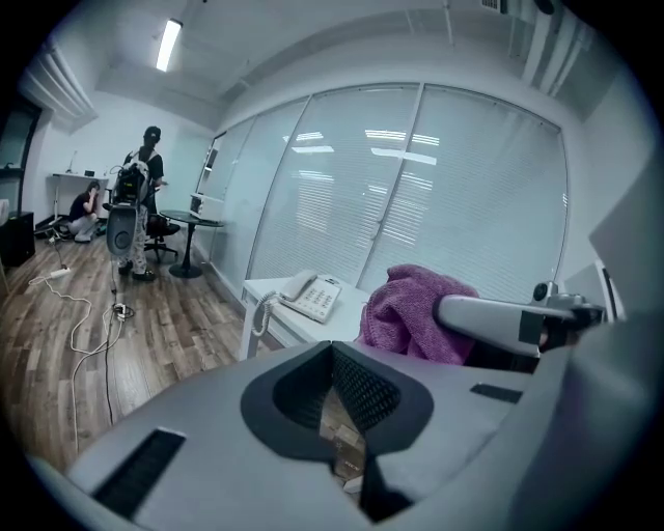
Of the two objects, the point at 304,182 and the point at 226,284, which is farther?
the point at 226,284

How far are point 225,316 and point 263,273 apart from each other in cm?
56.8

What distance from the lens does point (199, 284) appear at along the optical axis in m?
1.569

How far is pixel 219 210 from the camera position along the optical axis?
1627mm

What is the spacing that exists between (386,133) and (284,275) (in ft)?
4.302

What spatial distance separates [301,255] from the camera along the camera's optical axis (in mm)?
1180

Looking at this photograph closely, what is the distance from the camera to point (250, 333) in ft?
1.809

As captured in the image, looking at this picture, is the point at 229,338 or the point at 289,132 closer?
the point at 229,338

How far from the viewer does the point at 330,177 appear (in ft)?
3.484

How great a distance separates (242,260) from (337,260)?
1.180 meters

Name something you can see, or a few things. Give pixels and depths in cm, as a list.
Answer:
- cloth [410, 313]: 11.5 cm

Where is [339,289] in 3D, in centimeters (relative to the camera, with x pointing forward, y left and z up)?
(58.6, -3.2, -9.7)

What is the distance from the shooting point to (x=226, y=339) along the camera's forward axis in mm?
1060

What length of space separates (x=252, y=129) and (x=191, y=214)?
57.53 inches

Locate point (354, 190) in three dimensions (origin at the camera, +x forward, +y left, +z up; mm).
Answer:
(972, -151, 488)

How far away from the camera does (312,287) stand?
0.545 metres

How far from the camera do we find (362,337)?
0.469ft

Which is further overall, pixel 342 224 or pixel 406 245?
pixel 342 224
